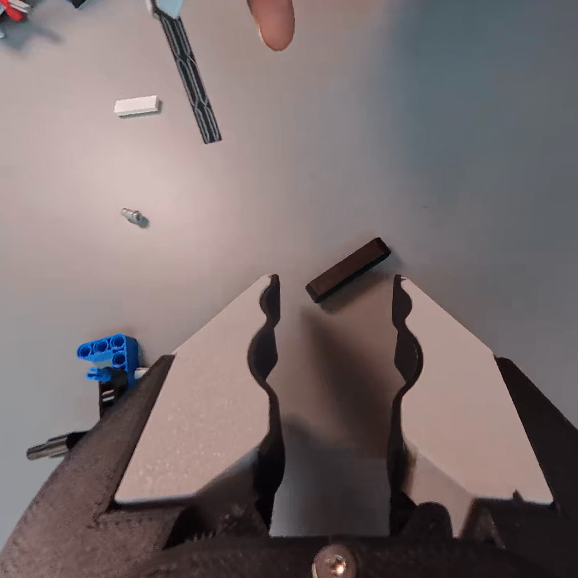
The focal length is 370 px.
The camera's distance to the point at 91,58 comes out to 250mm.
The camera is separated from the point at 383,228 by 165mm.
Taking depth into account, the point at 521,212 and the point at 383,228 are 59mm apart.
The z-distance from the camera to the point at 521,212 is 150mm.
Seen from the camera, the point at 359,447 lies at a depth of 138mm.
